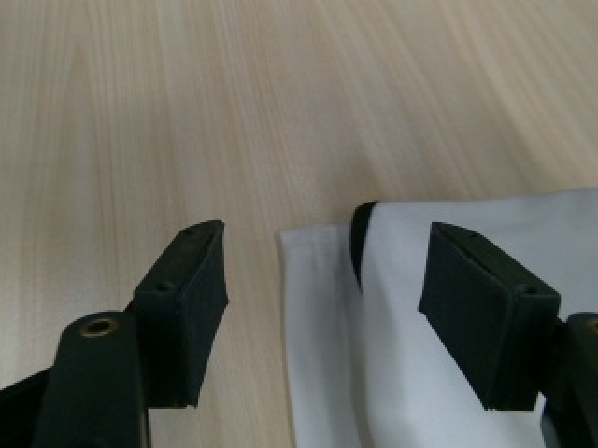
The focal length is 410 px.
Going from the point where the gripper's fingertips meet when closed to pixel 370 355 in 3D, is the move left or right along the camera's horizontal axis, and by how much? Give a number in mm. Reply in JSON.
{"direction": "right", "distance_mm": 19}

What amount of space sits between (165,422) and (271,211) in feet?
0.276

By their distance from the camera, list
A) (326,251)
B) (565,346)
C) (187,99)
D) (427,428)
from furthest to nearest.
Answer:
(187,99) → (326,251) → (427,428) → (565,346)

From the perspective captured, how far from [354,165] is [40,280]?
0.431 feet

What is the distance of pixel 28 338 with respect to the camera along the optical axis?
0.140 meters

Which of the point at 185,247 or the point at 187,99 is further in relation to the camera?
the point at 187,99

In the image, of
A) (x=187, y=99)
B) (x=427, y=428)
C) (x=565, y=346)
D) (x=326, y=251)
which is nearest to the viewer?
(x=565, y=346)

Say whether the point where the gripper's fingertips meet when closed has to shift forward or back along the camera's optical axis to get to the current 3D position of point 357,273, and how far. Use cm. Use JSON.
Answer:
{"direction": "forward", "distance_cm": 3.9}

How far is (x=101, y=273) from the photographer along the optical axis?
0.151 m

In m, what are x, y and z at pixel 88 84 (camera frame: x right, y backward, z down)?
(-0.097, -0.184, -0.064)

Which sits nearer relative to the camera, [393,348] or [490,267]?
[490,267]

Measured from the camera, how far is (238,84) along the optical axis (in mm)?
187

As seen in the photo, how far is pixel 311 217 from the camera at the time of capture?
0.535ft

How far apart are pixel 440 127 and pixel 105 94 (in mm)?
152

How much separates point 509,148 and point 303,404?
5.42 inches

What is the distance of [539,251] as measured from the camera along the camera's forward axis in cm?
16.0

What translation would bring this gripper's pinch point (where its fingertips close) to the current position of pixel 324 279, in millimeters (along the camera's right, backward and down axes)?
(4, -39, 14)

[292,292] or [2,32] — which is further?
[2,32]

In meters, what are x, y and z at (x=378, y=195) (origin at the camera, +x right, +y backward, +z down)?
(0.033, -0.168, -0.012)

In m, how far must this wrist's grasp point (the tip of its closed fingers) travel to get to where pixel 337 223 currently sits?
0.051

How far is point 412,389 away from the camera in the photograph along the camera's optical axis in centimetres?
13.7

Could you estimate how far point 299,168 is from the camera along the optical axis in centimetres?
17.1

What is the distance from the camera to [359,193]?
0.168m

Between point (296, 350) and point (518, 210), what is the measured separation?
10.7cm

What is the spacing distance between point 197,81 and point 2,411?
0.522ft

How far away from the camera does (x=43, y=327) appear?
0.466 feet

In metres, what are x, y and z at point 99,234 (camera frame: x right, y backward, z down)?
(-0.078, -0.157, 0.004)
